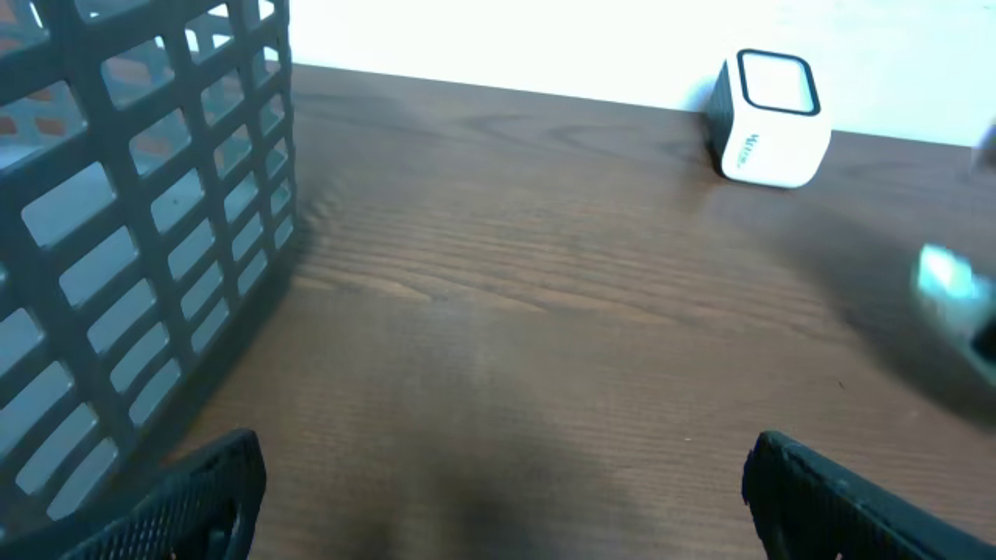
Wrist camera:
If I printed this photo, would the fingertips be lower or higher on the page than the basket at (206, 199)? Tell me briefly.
In the photo, the fingertips appear lower than the basket at (206, 199).

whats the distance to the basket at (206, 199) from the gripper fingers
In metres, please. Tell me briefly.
Estimated at 0.164 m.

